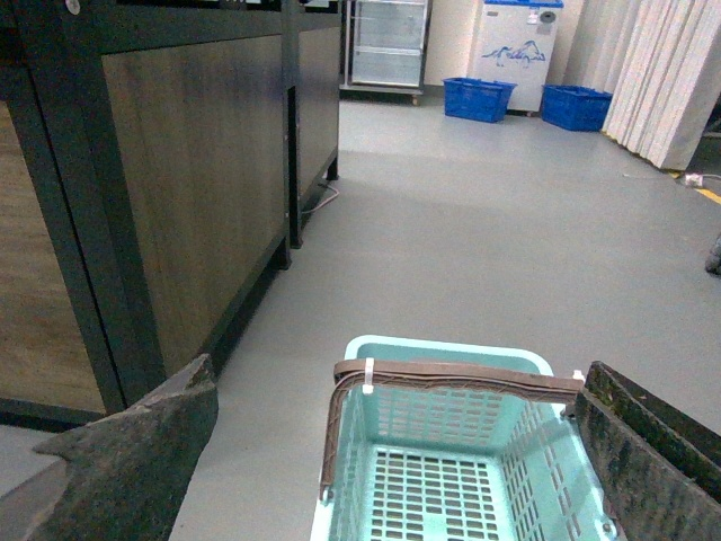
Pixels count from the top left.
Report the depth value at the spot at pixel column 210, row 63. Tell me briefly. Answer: That's 26.4 in.
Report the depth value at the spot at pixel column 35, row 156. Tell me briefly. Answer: That's 17.9 in.
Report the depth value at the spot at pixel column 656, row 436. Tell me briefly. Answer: That's 3.1 in.
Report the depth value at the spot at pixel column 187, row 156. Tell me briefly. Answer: That's 24.9 in.
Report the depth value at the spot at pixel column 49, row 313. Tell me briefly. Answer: That's 22.3 in.
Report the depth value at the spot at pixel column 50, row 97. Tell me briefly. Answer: That's 16.4 in.
